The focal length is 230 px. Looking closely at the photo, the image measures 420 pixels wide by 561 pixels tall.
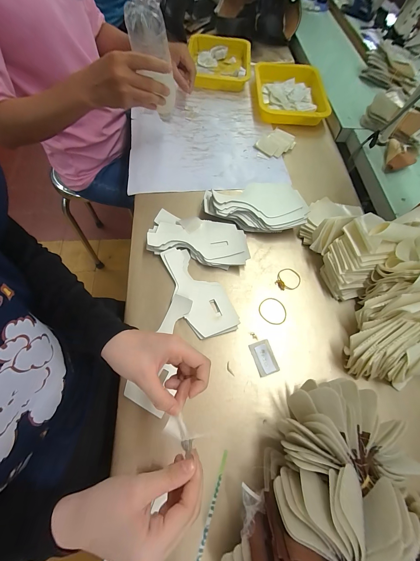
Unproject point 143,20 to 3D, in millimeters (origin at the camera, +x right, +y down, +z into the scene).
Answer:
(-107, -416, 375)

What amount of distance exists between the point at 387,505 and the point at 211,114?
809 millimetres

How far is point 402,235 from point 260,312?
0.891ft

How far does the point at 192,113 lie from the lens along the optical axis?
633 mm

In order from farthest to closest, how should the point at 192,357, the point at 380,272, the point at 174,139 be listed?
the point at 174,139 → the point at 380,272 → the point at 192,357

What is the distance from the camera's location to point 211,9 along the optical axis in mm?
718

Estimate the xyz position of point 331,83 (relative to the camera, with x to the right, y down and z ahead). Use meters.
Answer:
(0.512, -0.828, 0.985)

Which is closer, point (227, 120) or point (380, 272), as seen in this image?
point (380, 272)

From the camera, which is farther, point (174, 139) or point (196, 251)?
point (174, 139)

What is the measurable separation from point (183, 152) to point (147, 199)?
164 mm

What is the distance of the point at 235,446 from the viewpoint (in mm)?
341

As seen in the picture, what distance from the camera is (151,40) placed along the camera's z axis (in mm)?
402

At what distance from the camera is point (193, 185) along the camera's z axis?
0.534m

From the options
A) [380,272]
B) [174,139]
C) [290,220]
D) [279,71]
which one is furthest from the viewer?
[279,71]

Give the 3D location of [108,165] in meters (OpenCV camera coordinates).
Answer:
(-0.303, -0.344, 0.699)

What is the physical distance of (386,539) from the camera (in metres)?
0.225

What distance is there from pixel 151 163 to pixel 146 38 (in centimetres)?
21.3

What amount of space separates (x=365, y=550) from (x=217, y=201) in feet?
1.634

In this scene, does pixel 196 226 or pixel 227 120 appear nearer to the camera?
pixel 196 226

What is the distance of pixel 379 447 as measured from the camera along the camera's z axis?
29.9cm

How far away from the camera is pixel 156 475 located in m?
0.219

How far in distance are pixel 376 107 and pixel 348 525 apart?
764 millimetres

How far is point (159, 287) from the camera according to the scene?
0.439 m
